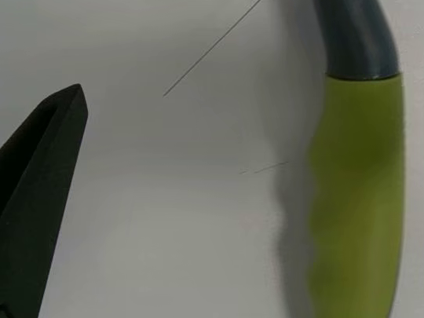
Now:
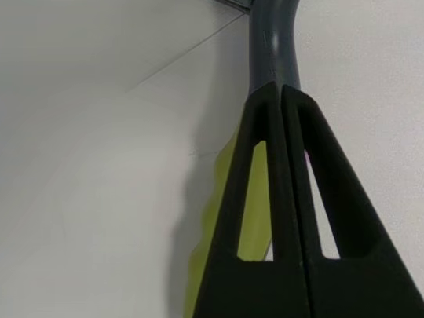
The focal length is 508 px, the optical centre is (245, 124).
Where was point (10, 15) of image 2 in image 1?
out of view
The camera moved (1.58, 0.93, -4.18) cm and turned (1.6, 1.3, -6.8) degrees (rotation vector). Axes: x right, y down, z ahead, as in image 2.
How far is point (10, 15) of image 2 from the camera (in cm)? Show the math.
Same point in image 1: out of view, so can't triangulate
Depth ~ 20.8 cm
